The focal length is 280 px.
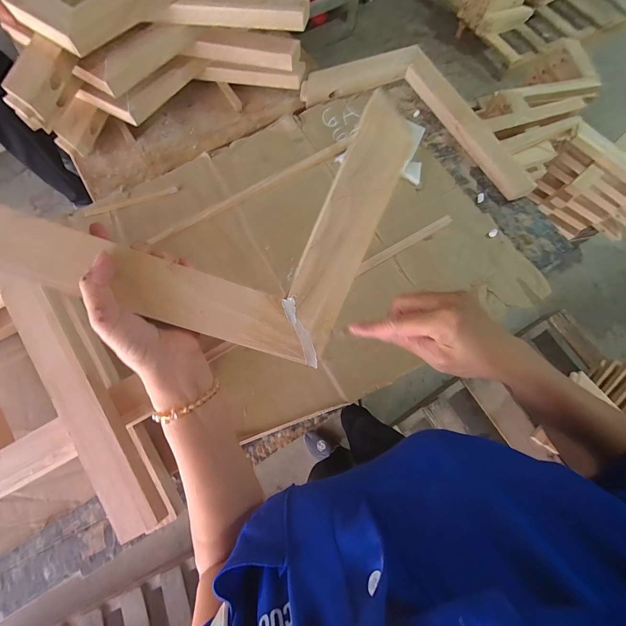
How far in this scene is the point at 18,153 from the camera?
1041 mm

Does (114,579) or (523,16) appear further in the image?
(523,16)

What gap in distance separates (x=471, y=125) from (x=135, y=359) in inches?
28.90

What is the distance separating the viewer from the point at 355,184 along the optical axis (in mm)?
297

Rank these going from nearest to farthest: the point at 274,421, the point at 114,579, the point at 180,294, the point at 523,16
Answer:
the point at 180,294 → the point at 274,421 → the point at 114,579 → the point at 523,16

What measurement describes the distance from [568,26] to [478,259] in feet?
6.488

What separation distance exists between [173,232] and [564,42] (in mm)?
1665

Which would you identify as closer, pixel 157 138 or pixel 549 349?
pixel 157 138

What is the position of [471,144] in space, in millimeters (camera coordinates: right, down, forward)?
(337, -359, 605)

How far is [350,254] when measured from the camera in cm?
28.8

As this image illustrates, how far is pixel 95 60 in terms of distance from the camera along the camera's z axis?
506 mm

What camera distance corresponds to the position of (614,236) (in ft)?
3.976

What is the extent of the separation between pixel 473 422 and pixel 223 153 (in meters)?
1.277

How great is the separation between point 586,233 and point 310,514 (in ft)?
5.702

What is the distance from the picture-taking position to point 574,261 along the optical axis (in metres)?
1.332

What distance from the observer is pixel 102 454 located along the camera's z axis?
0.362 metres

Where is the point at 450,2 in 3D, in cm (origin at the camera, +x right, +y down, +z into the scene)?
(73.9, -166.7, 152.2)

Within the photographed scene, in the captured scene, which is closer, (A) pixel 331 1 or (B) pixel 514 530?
(B) pixel 514 530

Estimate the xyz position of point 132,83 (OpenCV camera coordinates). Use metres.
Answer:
(-0.358, -0.455, 0.562)

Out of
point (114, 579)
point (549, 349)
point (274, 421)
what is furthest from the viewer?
point (549, 349)

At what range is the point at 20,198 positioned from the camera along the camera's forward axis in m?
1.649

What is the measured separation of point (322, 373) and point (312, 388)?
0.120ft

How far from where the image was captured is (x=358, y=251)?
11.50 inches
